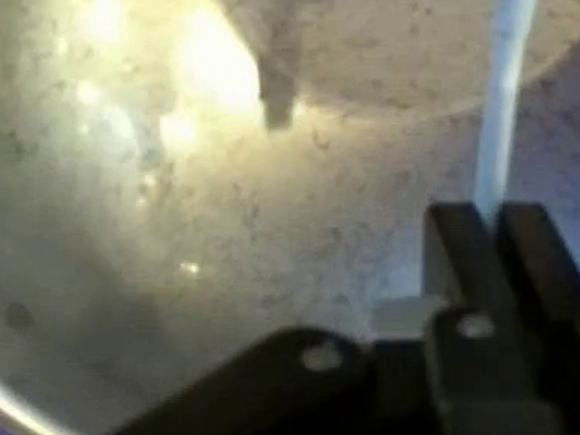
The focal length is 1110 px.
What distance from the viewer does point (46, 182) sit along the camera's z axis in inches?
8.83

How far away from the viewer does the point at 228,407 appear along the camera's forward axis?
0.369 ft

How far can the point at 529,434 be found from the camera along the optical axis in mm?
101

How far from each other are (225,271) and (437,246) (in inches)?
3.65

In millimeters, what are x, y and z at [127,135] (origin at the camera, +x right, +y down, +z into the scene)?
(-34, -18, 234)

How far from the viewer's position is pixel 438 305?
146 mm

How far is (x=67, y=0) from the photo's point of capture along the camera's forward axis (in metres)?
0.22

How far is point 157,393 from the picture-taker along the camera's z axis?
22.8 centimetres

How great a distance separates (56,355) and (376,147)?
83 millimetres

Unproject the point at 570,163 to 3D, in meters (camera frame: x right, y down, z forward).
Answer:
(0.061, -0.012, 0.243)

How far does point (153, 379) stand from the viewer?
229mm

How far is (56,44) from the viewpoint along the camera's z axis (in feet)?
0.72

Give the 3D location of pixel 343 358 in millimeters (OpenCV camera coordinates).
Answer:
(6, 15, 121)

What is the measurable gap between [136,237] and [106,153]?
0.02 meters

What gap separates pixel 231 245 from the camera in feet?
0.80
